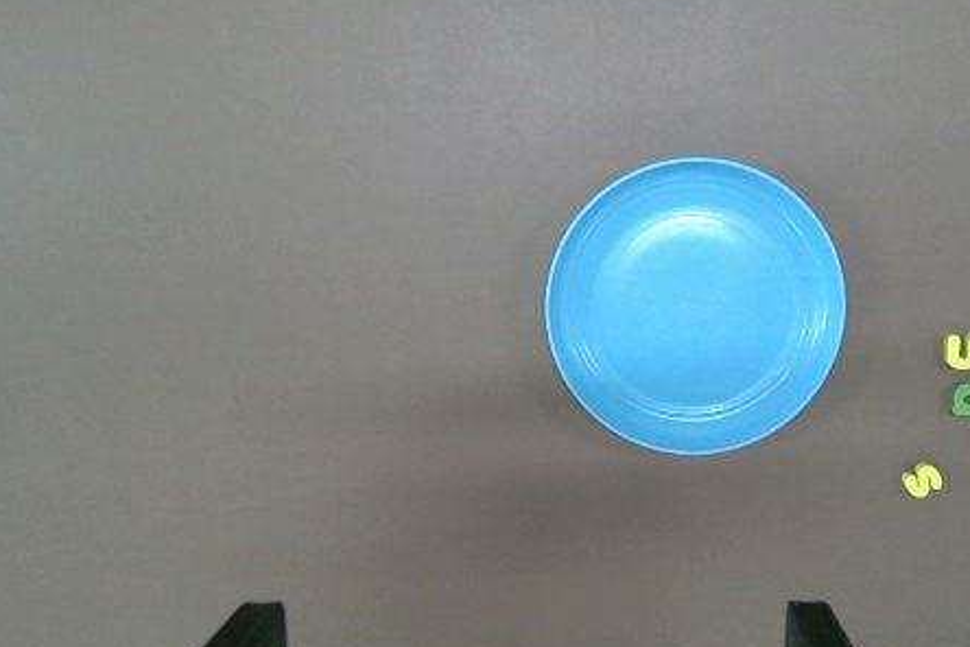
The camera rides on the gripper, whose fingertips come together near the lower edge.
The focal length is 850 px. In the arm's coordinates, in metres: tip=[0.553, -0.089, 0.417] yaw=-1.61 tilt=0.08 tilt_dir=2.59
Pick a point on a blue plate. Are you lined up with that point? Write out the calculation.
Blue plate: at (695, 285)
Where the gripper would land: (600, 297)
Offset right in the picture: about 0.066 m
Offset up in the picture: about 0.007 m
Picture right, in the arm's axes = (cos(yaw), sin(yaw)) = (cos(-1.61), sin(-1.61)) = (-0.039, -0.999)
Picture up, in the arm's axes = (-sin(yaw), cos(yaw)) = (0.999, -0.039)
Move = offset right * picture right + offset up * picture up = 0.066 * (-0.039, -0.999) + 0.007 * (0.999, -0.039) = (0.004, -0.066) m
New position = tip + move = (0.553, -0.089) + (0.004, -0.066) = (0.557, -0.155) m
Distance to move = sqrt(0.004^2 + (-0.066)^2) = 0.066 m
Lined up (within 0.02 m)? 0.066 >= 0.02, so no
